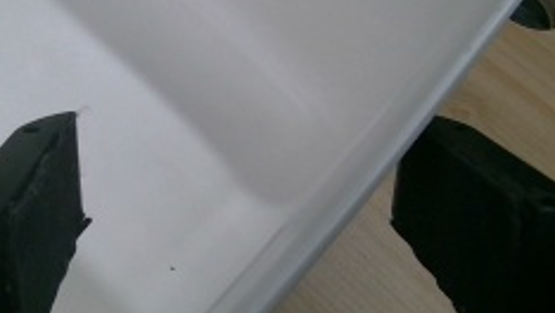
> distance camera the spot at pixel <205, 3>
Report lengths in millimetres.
~247 mm
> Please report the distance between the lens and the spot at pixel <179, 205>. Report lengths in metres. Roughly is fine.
~0.22 m
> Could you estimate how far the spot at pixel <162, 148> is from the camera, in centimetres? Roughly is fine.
~22 cm
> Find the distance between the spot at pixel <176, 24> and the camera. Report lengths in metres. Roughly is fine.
~0.25 m
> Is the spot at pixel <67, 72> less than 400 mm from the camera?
yes
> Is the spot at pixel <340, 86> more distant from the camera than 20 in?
no
